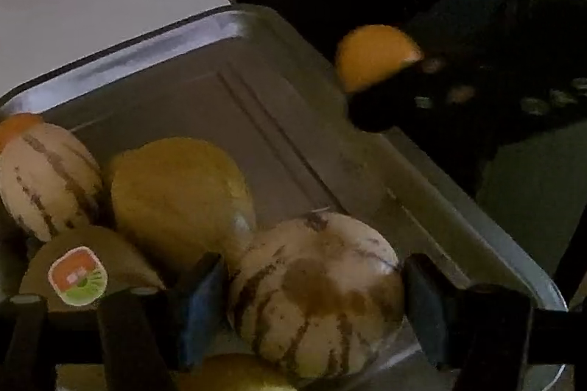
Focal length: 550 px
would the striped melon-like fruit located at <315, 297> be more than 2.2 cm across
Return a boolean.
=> True
